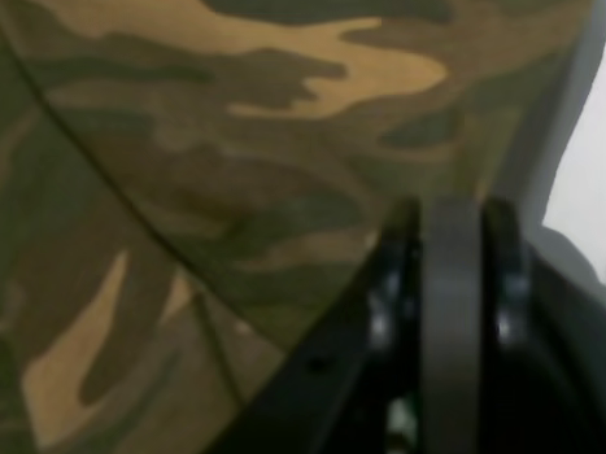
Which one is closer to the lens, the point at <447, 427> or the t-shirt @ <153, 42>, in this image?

The point at <447, 427>

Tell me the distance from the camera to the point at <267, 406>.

7.8 cm

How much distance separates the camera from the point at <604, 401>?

6.8 cm

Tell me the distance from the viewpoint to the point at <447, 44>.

13.3 cm

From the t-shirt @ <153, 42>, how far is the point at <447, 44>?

6.6 cm

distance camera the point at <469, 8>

13.0 cm

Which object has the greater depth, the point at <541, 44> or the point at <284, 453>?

The point at <541, 44>

